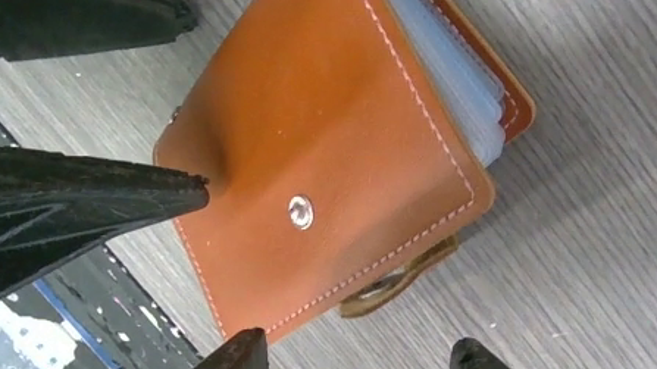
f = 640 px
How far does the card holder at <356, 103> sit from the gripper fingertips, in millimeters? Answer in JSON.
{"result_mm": 56}
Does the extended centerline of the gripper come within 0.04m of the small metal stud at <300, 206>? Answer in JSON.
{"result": true}
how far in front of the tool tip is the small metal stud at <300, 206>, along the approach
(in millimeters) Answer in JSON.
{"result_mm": 34}
